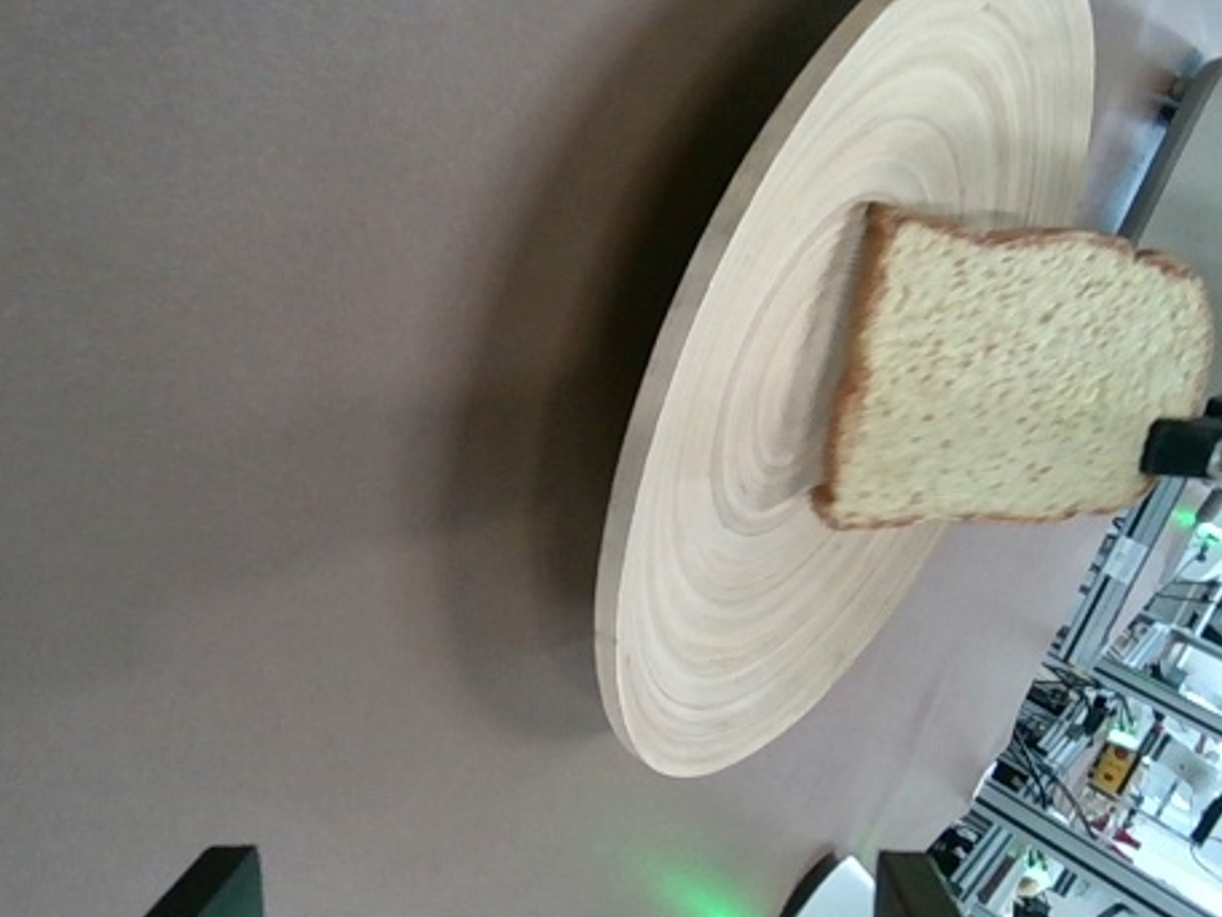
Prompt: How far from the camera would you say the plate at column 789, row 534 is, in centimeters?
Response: 42.0

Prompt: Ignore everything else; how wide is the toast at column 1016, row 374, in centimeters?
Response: 11.8

